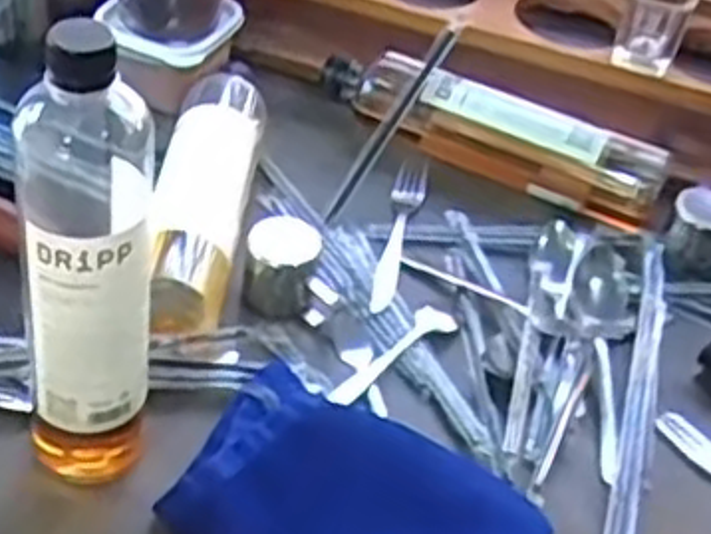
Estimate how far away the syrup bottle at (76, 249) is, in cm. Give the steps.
Edge pixels: (87, 18), (87, 484)
Actual span ≈ 23.3 cm
Span in pixels = 484 - 18 = 466 px
Focal length ≈ 1120 px
Distance = focal length * actual span / span in pixels = 1120 * 23.3 / 466 = 56.0 cm
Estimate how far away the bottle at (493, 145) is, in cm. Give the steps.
Edge pixels: (360, 84), (659, 193)
Actual span ≈ 24.8 cm
Span in pixels = sqrt((659 - 360)^2 + (193 - 84)^2) = 318 px
Distance = focal length * actual span / span in pixels = 1120 * 24.8 / 318 = 87.3 cm
